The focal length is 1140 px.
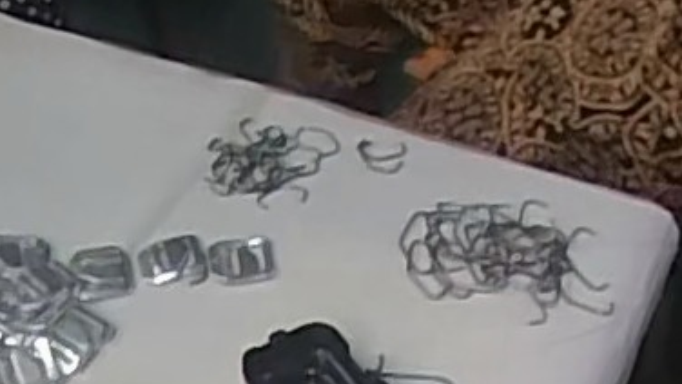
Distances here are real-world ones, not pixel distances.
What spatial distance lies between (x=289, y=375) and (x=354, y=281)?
7.8 cm

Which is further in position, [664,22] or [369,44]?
[369,44]

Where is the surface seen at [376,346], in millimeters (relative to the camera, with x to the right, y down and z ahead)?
(18, 78, 579)

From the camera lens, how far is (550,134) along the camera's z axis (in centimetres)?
77.8

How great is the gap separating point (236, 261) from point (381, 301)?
86 millimetres

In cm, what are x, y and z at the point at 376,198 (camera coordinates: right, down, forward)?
(2.1, 0.4, 67.4)

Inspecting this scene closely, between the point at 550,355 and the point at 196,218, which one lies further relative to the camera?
the point at 196,218

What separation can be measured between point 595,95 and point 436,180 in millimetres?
145

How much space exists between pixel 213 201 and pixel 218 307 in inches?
3.14

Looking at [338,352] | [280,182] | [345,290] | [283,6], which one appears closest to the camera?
[338,352]

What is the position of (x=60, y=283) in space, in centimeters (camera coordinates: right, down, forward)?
(-15.0, 4.9, 61.1)

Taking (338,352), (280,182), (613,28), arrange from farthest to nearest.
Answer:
(613,28)
(280,182)
(338,352)

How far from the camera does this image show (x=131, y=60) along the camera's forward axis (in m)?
0.765

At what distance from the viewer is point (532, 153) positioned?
2.583ft

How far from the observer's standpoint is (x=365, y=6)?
110.9 cm

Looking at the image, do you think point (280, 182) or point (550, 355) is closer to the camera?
point (550, 355)

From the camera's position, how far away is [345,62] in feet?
3.919

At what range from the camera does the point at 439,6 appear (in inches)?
40.64

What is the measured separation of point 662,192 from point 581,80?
0.302 ft

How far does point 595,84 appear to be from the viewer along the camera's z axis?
74.6 cm

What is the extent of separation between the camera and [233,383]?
1.898 feet

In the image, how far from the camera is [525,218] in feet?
2.122

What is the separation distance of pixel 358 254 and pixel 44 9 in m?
0.618
